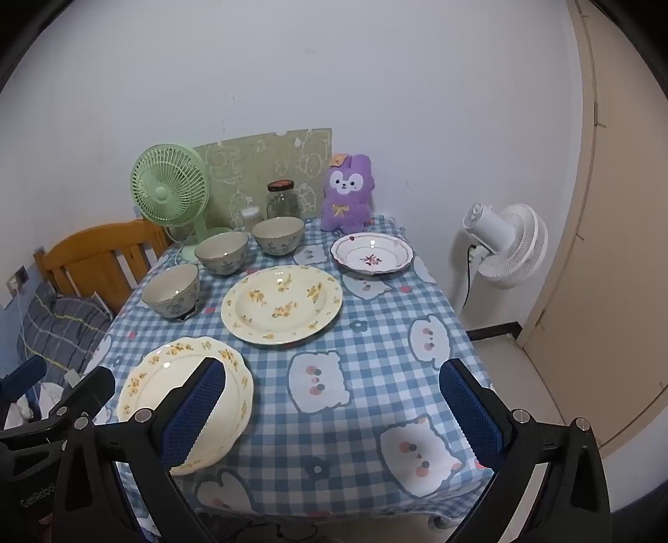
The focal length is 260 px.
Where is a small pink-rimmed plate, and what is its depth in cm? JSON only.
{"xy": [370, 253], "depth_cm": 59.0}
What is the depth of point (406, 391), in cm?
31.2
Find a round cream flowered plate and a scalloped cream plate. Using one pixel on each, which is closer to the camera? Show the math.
Round cream flowered plate: pixel (165, 368), depth ≈ 32.4 cm
Scalloped cream plate: pixel (279, 304), depth ≈ 45.9 cm
Compare the depths: 32.4 < 45.9
Answer: round cream flowered plate
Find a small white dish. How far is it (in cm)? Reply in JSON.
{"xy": [177, 281], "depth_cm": 45.8}
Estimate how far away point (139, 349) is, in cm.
37.2
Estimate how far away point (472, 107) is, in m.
0.578
